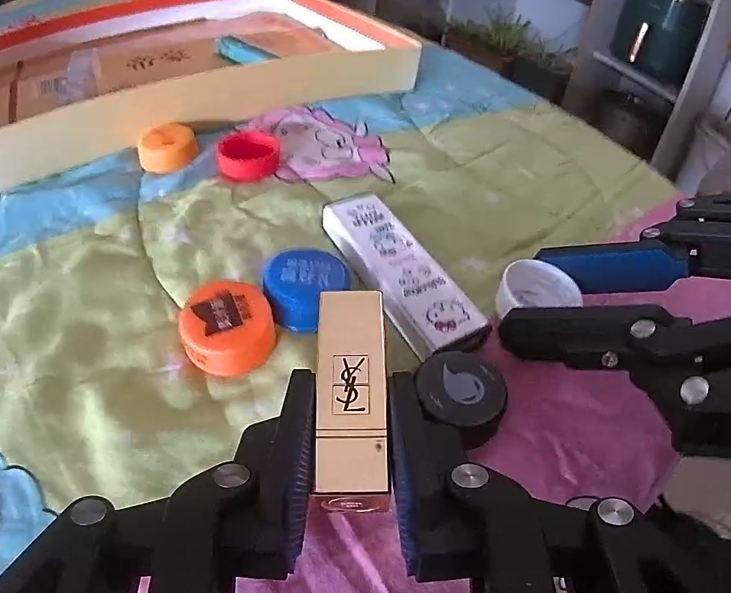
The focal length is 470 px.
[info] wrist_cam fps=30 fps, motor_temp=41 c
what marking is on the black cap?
it has a grey droplet-like shape on top.
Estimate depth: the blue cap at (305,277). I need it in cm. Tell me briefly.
Estimated at 15.2 cm.
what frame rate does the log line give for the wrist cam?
the log gives 30 fps for the wrist cam.
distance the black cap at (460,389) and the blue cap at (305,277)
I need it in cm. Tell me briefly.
Roughly 6.1 cm in a straight line.
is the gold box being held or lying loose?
it's being held between the gripper's fingers.
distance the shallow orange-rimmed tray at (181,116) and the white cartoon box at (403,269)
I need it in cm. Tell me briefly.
approx 14.5 cm
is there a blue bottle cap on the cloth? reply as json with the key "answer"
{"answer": "yes"}
